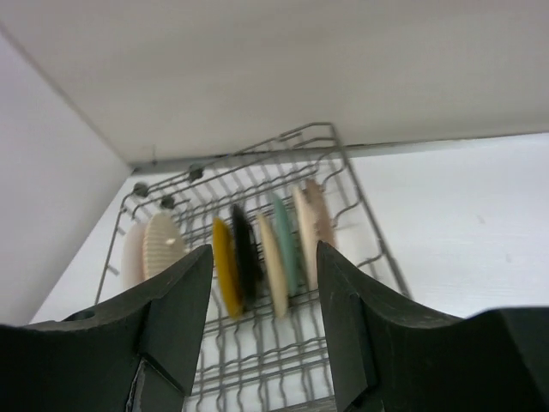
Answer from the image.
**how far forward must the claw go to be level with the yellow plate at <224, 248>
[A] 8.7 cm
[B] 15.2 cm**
B

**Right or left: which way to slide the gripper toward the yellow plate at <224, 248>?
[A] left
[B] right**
A

